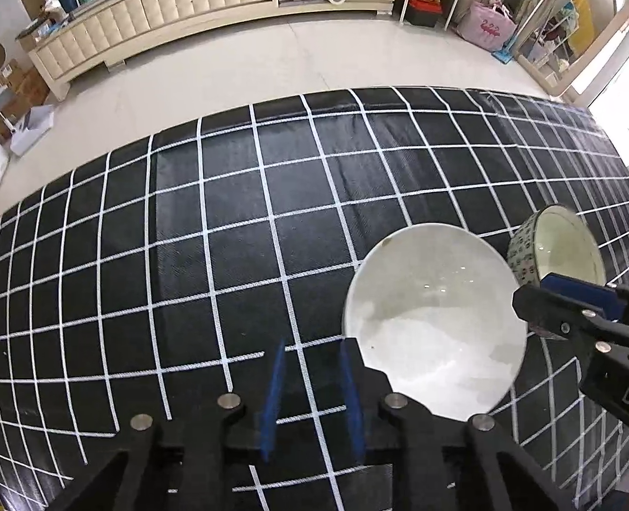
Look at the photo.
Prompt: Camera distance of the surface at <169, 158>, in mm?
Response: Looks like 227 mm.

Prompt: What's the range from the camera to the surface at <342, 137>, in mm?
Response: That's 240 mm.

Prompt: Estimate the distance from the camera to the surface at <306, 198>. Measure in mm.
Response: Estimated at 219 mm.

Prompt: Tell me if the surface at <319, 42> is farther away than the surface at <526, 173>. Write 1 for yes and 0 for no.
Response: 1

